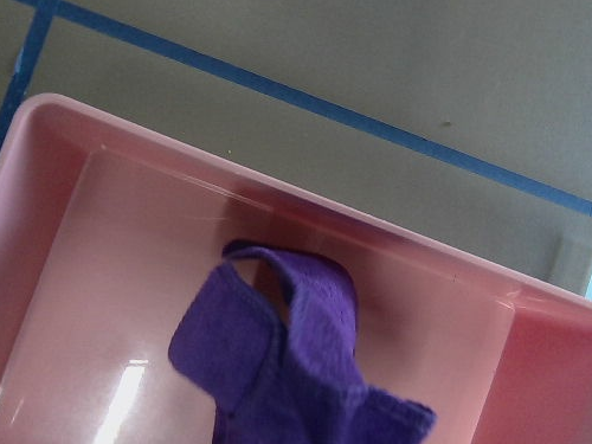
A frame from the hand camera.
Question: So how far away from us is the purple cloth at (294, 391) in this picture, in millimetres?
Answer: Approximately 180 mm.

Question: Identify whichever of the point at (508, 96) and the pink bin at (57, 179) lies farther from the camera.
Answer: The point at (508, 96).

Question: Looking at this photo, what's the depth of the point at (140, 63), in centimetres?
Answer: Approximately 33.7 cm.

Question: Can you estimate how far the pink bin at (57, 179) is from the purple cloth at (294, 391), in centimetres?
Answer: Approximately 18.7 cm.

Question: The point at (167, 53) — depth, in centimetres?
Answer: Approximately 33.9 cm.

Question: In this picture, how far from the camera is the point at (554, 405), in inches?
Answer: Approximately 12.7 in.

